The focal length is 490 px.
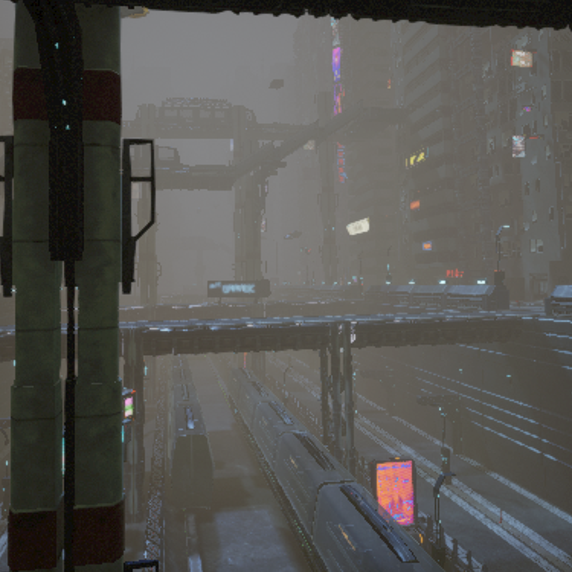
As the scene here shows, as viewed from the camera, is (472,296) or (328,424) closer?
(328,424)

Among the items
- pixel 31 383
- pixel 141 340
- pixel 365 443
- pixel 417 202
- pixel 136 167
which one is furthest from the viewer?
pixel 417 202

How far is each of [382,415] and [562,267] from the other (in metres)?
23.4

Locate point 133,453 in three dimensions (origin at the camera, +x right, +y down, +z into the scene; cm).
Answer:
(-1041, 1118, 3272)

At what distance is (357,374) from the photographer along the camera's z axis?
6578 centimetres

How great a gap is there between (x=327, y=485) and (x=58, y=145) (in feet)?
68.7

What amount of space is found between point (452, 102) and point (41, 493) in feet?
207

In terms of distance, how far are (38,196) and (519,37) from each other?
57.7m

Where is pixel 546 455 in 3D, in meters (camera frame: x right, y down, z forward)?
(16.64, 10.81, 34.86)

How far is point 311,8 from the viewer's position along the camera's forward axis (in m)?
9.63

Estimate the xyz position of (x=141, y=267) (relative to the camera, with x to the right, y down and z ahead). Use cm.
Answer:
(-2105, -278, 6816)

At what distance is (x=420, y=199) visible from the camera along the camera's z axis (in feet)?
222

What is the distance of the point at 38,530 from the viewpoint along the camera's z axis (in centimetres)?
950

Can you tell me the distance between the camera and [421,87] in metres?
65.9

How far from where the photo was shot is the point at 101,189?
384 inches

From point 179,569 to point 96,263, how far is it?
23735 millimetres

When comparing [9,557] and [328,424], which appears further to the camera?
[328,424]

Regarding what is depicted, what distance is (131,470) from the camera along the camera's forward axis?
3021cm

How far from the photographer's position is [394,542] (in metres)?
18.9

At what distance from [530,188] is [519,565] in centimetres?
3726

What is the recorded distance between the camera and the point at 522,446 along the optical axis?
121 feet

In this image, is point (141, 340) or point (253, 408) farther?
point (253, 408)

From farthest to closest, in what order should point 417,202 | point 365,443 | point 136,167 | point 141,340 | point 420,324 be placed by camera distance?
point 417,202 > point 136,167 > point 365,443 > point 420,324 > point 141,340
